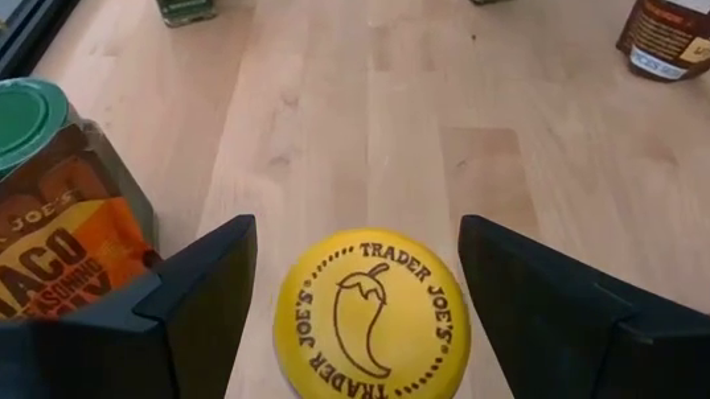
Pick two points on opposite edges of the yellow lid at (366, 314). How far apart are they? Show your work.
Real span ≈ 4.7 cm
Endpoints: (275, 314), (467, 314)
Span in pixels = 467 - 275 = 192 px
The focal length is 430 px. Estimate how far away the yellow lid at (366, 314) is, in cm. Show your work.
Depth = focal length · real span / span in pixels = 430 · 4.7 / 192 = 10.5 cm
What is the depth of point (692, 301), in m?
0.207
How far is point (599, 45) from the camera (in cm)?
32.0
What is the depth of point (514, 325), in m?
0.082
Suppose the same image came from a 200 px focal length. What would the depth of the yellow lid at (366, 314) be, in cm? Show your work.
Depth = focal length · real span / span in pixels = 200 · 4.7 / 192 = 4.9 cm
